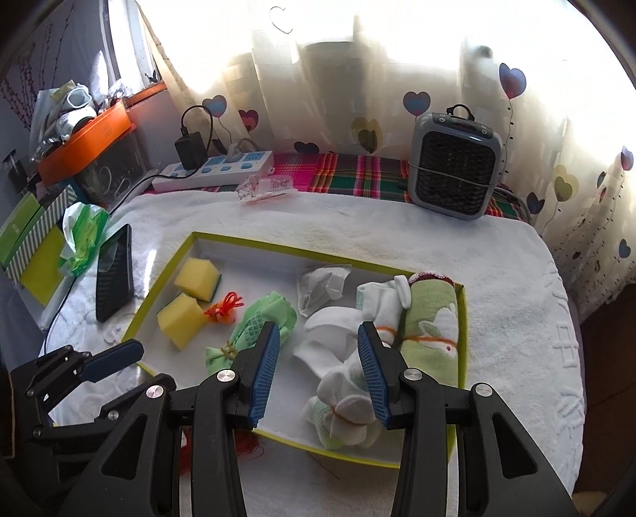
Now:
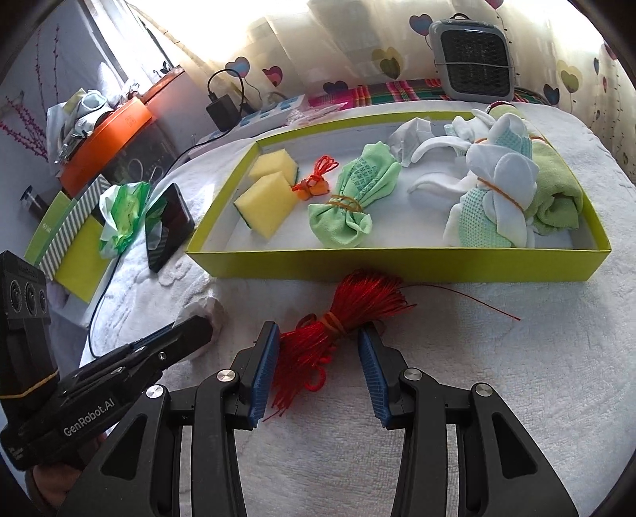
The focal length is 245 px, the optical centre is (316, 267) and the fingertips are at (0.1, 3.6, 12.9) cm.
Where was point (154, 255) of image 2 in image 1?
[102, 298]
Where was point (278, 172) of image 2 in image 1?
[193, 298]
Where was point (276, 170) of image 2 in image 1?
[194, 293]
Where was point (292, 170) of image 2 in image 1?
[212, 284]
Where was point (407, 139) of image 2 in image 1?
[315, 290]
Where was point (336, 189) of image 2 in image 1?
[233, 335]
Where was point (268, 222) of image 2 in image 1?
[180, 339]
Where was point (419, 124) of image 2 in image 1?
[331, 280]
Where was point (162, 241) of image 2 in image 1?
[109, 288]
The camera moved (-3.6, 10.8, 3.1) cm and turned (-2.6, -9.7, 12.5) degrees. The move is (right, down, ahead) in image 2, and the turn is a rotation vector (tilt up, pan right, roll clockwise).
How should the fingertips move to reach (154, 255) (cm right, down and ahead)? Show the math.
Same point in image 1: (102, 298)
Lens distortion: too large to triangulate
Estimated depth: about 23.3 cm
Right of the camera: about -18.2 cm
Down from the camera: about -1.3 cm
From the fingertips = (right, down, depth) - fingertips = (-18.2, -1.3, 23.3) - (0.1, 3.6, 12.9) = (-18.3, -4.9, 10.4) cm
Would the fingertips close on that exact spot? no
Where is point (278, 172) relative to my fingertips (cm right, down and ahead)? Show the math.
Same point in image 1: (193, 298)
Lens distortion: too large to triangulate
Estimated depth: about 17.3 cm
Right of the camera: about -2.9 cm
Down from the camera: about -7.1 cm
From the fingertips = (right, down, depth) - fingertips = (-2.9, -7.1, 17.3) - (0.1, 3.6, 12.9) = (-3.0, -10.7, 4.4) cm
Would the fingertips close on that exact spot? no
